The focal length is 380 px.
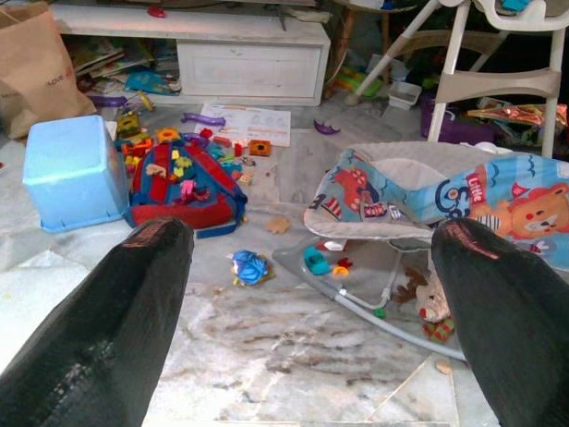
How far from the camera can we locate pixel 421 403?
2.559ft

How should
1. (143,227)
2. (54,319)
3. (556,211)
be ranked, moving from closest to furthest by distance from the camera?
(54,319), (143,227), (556,211)

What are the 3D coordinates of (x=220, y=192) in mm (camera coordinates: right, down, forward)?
(-190, -61, 1106)

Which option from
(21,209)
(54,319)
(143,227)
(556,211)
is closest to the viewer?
(54,319)

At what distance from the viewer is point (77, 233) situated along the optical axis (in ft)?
3.336

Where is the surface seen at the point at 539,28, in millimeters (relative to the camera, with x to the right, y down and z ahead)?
(704, -510, 1030)

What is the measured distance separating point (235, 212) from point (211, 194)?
9.1 cm

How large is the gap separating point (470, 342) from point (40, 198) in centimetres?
108.2

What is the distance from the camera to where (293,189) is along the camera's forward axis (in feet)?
3.931

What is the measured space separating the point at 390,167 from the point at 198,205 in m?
0.539

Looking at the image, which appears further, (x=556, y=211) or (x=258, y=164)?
(x=258, y=164)

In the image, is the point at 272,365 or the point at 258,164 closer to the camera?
the point at 272,365

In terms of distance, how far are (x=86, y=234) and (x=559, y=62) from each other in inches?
58.41

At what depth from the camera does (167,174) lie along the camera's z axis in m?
1.160

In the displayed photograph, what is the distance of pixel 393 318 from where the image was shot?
0.899 metres

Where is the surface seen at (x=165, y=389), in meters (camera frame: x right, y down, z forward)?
(-0.242, 0.359, 0.763)

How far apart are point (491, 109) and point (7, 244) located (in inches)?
62.30

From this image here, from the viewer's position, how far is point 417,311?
35.63 inches

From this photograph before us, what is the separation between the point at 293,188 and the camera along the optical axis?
1202 mm

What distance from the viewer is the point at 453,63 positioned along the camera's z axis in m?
1.062

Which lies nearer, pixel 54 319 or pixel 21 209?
pixel 54 319

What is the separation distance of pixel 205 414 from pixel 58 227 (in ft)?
2.109

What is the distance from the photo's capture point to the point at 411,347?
0.862 meters
